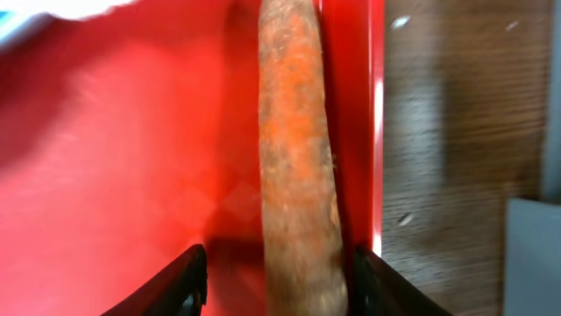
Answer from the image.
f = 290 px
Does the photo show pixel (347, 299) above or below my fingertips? below
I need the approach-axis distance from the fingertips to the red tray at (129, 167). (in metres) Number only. 0.013
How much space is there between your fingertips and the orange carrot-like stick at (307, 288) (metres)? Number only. 0.016
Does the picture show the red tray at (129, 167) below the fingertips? no
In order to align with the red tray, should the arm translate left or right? left
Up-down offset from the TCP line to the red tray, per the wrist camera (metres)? up by 0.028
